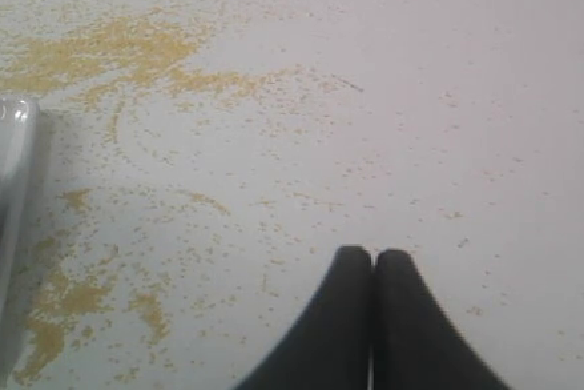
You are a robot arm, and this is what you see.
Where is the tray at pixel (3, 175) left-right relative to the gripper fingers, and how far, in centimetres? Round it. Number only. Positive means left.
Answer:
23
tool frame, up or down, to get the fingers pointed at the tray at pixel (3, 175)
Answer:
down
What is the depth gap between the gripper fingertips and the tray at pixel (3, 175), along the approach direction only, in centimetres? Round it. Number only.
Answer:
29
